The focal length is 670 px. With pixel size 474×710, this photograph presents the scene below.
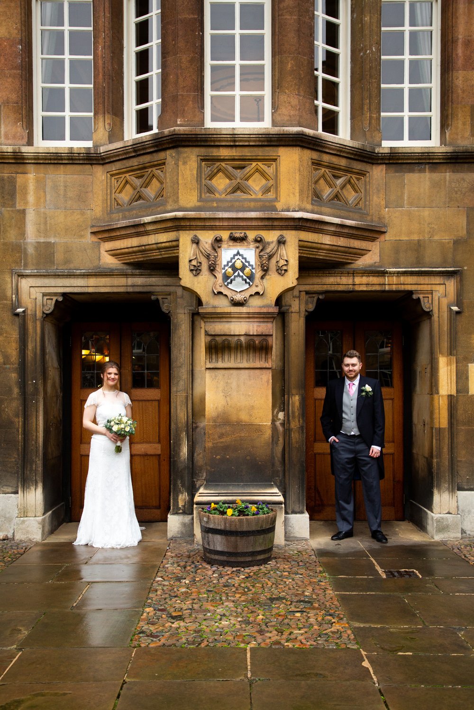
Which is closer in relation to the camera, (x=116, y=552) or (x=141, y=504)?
(x=116, y=552)

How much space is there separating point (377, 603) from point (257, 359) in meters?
2.68

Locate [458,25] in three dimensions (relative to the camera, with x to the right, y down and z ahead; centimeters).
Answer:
(248, -369, 745)

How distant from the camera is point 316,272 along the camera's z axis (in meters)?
7.47

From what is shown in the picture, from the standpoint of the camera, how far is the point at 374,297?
25.9 feet

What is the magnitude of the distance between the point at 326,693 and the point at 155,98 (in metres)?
6.22

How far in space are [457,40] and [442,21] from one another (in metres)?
0.41

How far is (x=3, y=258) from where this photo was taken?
7445mm

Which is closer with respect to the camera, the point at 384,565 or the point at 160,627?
the point at 160,627

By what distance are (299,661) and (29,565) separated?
10.6 feet

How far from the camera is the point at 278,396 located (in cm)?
734

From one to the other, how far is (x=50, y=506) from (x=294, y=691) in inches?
183

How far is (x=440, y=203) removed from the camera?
24.4ft

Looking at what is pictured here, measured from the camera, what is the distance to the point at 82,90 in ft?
25.4

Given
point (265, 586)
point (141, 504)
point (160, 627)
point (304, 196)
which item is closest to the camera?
point (160, 627)

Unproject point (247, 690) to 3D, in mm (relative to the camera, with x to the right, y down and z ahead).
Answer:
(61, 1908, 3775)

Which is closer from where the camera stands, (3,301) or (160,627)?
(160,627)

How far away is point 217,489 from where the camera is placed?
6.85 m

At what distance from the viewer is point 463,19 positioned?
24.4ft

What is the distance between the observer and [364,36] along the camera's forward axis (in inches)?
294

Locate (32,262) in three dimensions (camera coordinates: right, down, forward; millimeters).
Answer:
(-2286, -1030, 7438)

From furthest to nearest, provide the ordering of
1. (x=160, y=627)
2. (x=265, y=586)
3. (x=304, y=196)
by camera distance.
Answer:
(x=304, y=196)
(x=265, y=586)
(x=160, y=627)

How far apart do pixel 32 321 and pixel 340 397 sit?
3.54 meters
